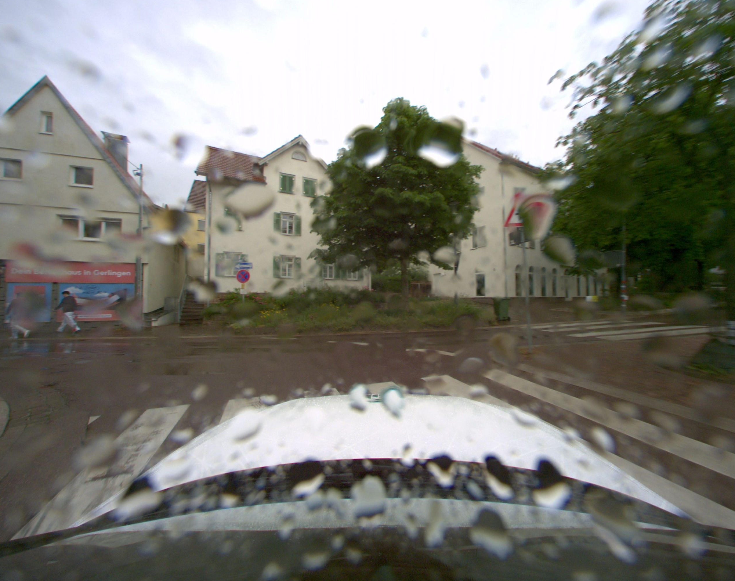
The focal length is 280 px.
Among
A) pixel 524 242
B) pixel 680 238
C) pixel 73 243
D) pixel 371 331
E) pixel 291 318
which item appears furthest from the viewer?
pixel 524 242

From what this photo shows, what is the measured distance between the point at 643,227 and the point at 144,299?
771 inches

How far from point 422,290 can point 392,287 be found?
4411mm

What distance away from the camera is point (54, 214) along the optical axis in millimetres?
13548

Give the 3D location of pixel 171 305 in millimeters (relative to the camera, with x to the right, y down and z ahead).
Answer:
(-12409, 935, 18181)

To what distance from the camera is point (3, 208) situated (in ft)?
42.8

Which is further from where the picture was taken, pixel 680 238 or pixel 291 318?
pixel 680 238

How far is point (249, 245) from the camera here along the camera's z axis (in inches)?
658

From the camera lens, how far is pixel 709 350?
14.6 ft

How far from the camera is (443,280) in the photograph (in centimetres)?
2527

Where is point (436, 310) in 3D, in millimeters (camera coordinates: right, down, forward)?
(2939, 826, 11844)

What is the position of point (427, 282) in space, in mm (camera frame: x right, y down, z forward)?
(5724, -715, 26371)

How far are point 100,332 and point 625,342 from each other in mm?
20282

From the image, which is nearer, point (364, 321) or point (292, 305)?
point (364, 321)

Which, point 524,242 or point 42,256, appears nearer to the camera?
point 42,256

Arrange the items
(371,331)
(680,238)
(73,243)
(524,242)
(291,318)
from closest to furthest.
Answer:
(371,331)
(291,318)
(73,243)
(680,238)
(524,242)

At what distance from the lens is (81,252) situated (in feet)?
45.3

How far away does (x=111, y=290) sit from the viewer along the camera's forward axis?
14208 mm

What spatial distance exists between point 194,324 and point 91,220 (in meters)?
6.92

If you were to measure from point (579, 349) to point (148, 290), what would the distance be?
1823 cm

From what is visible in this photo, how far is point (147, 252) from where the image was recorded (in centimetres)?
1468

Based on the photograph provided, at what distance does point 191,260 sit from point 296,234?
13527 mm

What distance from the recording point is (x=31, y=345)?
11.6m
